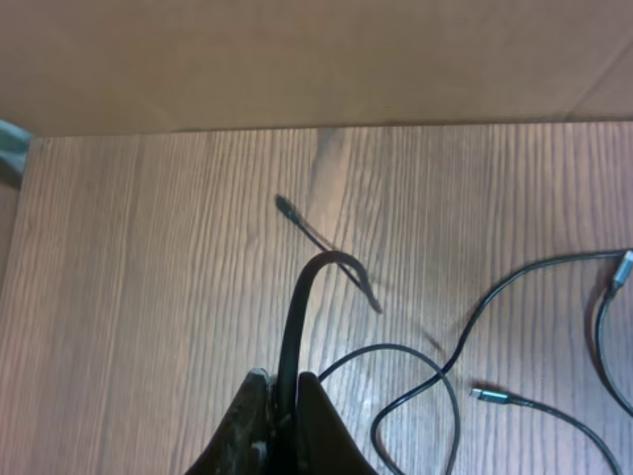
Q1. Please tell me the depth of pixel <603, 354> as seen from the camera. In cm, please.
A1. 35.4 cm

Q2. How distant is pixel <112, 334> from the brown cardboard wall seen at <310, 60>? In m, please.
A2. 0.349 m

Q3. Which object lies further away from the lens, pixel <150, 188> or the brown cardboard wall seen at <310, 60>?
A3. Pixel <150, 188>

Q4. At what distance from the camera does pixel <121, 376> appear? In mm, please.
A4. 442 mm

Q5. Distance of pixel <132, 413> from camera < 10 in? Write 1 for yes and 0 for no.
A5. 0

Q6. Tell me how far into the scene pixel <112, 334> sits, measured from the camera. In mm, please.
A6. 452 mm

